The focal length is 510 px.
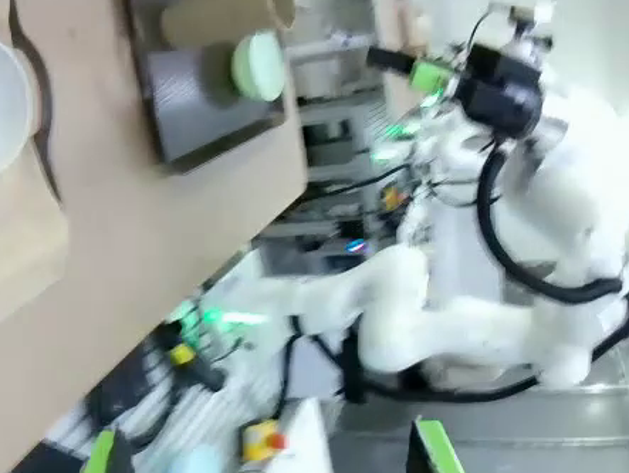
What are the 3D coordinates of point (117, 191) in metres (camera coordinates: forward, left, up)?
(0.548, 0.220, 0.054)

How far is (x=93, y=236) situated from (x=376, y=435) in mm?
3951

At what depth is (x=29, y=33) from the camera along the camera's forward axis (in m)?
0.422

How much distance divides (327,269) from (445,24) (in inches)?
103.12

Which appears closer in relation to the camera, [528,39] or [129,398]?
[528,39]

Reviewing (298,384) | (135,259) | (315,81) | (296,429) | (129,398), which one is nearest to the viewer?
(135,259)

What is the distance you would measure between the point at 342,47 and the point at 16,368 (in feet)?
7.018

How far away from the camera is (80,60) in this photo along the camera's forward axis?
492mm

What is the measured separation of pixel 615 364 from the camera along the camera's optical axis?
4205 millimetres

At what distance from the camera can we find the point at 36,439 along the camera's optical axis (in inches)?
16.15

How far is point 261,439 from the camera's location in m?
1.051

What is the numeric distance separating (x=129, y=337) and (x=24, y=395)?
0.532 feet

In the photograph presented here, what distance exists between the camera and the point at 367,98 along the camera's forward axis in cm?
254.5

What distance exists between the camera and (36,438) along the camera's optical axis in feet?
1.352

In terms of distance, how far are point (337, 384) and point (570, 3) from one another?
3.929 metres

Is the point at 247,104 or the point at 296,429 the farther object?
the point at 296,429

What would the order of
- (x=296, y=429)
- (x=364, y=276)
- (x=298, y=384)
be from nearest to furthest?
(x=364, y=276)
(x=296, y=429)
(x=298, y=384)

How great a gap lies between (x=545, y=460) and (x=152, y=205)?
12.536ft

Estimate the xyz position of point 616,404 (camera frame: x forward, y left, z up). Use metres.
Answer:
(3.753, -2.628, -1.382)

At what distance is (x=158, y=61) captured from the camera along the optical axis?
0.613 metres

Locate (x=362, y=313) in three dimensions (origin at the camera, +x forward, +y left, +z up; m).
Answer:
(0.936, -0.089, -0.140)

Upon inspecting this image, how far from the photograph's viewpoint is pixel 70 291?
476 mm

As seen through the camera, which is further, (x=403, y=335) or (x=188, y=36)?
(x=403, y=335)
